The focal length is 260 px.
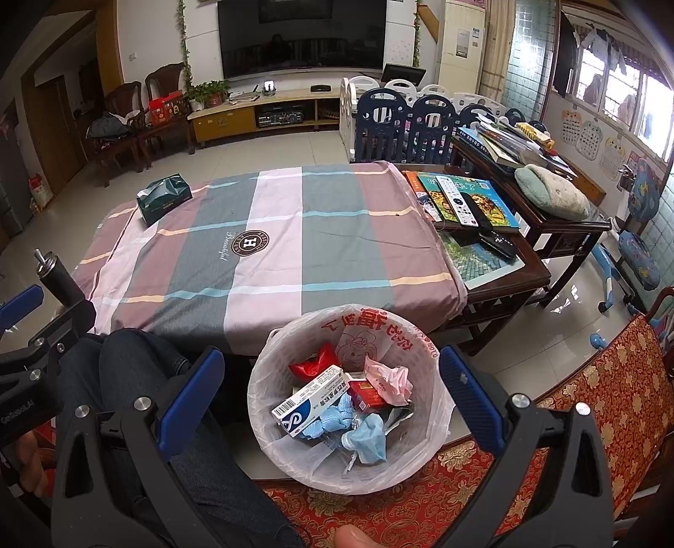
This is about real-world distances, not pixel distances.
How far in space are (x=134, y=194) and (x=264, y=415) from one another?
232.4cm

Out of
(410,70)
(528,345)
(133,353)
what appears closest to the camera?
(133,353)

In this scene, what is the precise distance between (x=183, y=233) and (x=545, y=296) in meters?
1.39

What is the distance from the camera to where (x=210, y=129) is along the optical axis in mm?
1986

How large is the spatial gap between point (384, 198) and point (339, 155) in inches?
58.04

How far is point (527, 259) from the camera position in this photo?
501 mm

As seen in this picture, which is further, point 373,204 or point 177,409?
point 373,204

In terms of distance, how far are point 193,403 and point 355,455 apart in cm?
34.5

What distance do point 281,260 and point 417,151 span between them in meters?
1.62

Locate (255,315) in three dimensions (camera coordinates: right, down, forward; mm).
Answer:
(-129, 67, 407)

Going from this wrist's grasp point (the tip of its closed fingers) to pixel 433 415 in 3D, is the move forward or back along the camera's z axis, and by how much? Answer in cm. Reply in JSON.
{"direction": "forward", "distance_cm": 17.0}

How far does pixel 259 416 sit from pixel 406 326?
0.821 feet

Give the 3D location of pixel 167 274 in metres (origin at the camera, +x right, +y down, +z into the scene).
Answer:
(-0.348, 0.001, 0.463)

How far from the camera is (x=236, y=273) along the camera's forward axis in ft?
1.52

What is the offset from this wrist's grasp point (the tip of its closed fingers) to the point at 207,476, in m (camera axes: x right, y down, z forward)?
(-0.149, 0.200, 0.076)

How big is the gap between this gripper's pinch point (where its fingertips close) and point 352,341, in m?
0.31

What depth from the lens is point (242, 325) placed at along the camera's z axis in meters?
0.40

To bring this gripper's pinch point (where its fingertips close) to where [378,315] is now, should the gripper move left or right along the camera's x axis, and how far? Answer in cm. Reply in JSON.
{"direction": "right", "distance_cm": 6.7}

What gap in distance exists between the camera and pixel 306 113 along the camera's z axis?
6.995ft

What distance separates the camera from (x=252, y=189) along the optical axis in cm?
66.4

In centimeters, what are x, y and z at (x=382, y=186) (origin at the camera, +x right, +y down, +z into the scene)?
(13.1, -23.5, 66.5)

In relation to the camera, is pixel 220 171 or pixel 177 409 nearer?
pixel 177 409

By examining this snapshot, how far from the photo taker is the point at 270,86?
1.99 m

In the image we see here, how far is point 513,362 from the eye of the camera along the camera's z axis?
2.556ft

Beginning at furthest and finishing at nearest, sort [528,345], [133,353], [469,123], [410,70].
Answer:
[410,70] > [469,123] > [528,345] > [133,353]

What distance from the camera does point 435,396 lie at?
0.32m

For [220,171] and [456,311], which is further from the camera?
[220,171]
